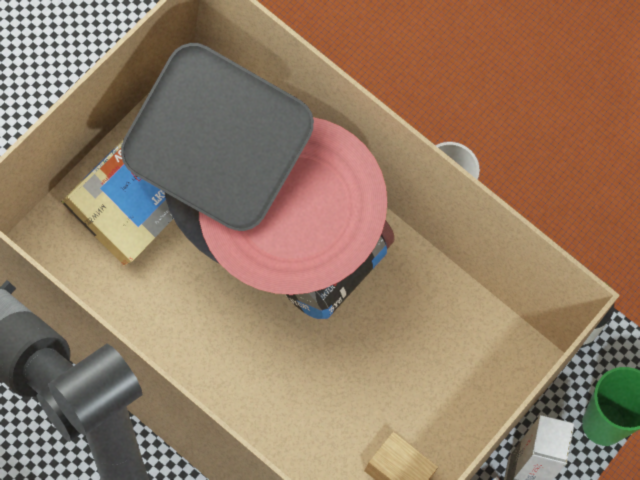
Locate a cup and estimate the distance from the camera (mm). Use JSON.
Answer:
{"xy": [614, 407], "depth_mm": 2432}

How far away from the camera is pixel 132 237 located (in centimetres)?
240.0

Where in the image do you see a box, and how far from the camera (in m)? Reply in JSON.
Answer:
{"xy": [541, 451], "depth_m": 2.222}

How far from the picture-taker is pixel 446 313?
2453mm

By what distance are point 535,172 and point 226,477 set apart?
4.117ft

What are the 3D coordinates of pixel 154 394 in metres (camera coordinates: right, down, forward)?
(-0.179, 0.167, 2.238)

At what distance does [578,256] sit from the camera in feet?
10.999

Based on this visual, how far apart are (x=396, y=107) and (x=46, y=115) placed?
123.9 cm

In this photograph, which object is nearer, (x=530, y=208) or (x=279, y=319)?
(x=279, y=319)

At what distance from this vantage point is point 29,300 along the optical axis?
230.8 centimetres

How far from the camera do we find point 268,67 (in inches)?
95.60

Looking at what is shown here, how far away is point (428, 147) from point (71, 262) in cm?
44.9

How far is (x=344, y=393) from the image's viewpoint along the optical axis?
7.884 feet

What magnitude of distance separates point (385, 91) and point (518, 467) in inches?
48.43

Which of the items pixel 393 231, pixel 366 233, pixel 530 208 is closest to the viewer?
pixel 366 233

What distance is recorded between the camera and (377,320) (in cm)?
244.0

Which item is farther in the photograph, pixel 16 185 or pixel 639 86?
pixel 639 86

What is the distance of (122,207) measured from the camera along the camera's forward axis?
2.401 meters

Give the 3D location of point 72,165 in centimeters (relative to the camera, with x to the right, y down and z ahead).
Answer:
(-29.3, -8.8, 245.5)
